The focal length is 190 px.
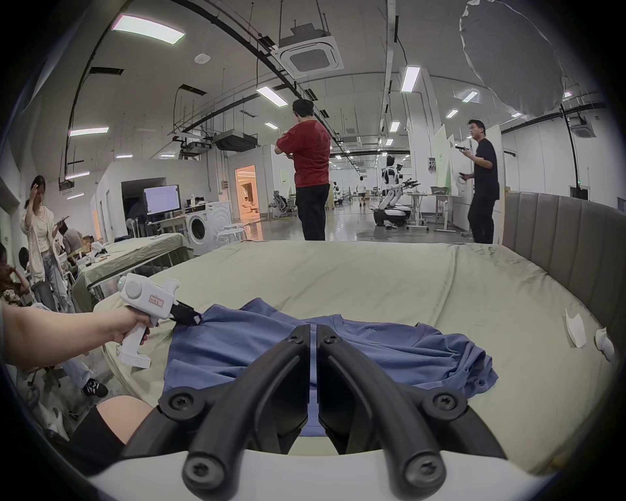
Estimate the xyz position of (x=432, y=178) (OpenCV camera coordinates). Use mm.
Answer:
(3763, -2280, 4762)

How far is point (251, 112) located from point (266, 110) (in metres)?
0.70

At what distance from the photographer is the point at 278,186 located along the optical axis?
736.6cm

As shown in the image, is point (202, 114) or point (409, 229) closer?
point (409, 229)

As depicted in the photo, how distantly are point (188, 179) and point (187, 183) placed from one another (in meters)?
0.20

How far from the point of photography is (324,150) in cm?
144.2

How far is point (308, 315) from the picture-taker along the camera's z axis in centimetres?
44.3

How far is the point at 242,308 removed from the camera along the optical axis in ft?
1.45

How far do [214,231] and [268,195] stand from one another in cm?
510.4

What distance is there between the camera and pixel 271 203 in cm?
688.4

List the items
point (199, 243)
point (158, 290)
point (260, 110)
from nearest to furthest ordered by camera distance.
point (158, 290), point (199, 243), point (260, 110)

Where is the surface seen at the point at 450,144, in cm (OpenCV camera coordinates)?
(299.5, -231.4, 287.2)

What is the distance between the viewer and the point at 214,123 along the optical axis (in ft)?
19.49

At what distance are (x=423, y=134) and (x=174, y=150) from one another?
925.5 centimetres

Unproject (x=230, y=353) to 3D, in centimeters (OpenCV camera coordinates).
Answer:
(-16.0, 19.8, 30.0)

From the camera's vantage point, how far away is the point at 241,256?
992 mm

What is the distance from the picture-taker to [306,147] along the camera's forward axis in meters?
1.37

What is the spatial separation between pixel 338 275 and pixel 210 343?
47.2cm

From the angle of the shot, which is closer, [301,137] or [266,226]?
[301,137]

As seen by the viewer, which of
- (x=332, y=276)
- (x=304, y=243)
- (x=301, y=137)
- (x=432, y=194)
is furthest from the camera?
(x=432, y=194)

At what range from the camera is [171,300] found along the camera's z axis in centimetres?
33.4

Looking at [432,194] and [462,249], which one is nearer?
[462,249]

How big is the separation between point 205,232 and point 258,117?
7.96 meters
